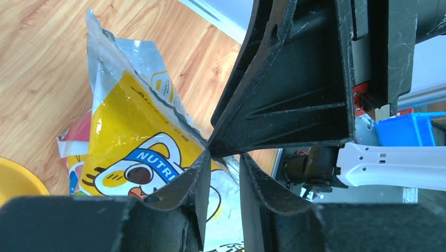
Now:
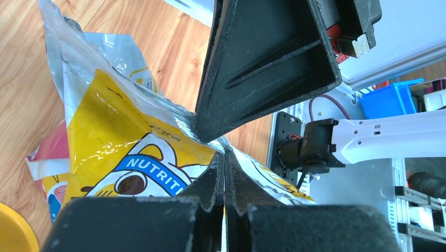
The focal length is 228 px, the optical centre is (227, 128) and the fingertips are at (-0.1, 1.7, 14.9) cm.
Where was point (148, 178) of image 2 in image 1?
[154, 172]
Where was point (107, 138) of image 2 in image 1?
[122, 130]
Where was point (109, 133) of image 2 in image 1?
[125, 126]
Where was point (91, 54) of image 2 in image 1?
[121, 59]
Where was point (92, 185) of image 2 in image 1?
[104, 167]
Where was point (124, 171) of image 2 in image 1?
[134, 162]
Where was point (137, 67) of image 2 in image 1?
[157, 70]
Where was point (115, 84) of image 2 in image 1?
[138, 84]
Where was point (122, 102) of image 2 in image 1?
[143, 100]
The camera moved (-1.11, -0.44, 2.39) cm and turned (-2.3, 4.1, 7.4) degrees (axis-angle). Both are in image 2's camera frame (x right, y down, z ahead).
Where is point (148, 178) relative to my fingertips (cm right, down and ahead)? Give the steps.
Match in image 1: (154, 172)
Lens distortion: small
With the camera's turn undone = (154, 172) rotated by (2.3, -4.1, -7.4) degrees = (142, 174)
Disparity in x = 142 - 148 = -6 px, too small to triangulate
Estimated depth ≈ 18.1 cm
Right of the camera = (x - centre x) * depth / focal length = (148 - 227) * 18.1 / 228 = -6.3 cm
Down from the camera = (y - centre y) * depth / focal length = (178 - 128) * 18.1 / 228 = 4.0 cm
Offset = (right, down, depth) - fingertips = (-6.3, 4.0, 18.1) - (-0.1, 1.7, 14.9) = (-6.2, 2.3, 3.2) cm
If I closed now, would that point be between the fingertips? no
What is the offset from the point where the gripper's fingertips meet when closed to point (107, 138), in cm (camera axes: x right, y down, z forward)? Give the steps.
Match in image 1: (122, 130)
Lens distortion: small
With the camera's turn undone = (122, 130) rotated by (2.3, -4.1, -7.4) degrees = (102, 136)
Disparity in x = 102 - 107 = -5 px, too small to triangulate
Estimated depth ≈ 16.2 cm
Right of the camera = (x - centre x) * depth / focal length = (107 - 227) * 16.2 / 228 = -8.5 cm
Down from the camera = (y - centre y) * depth / focal length = (138 - 128) * 16.2 / 228 = 0.7 cm
Offset = (right, down, depth) - fingertips = (-8.5, 0.7, 16.2) - (-0.1, 1.7, 14.9) = (-8.4, -1.0, 1.3) cm
If I closed now, would that point be between the fingertips? no
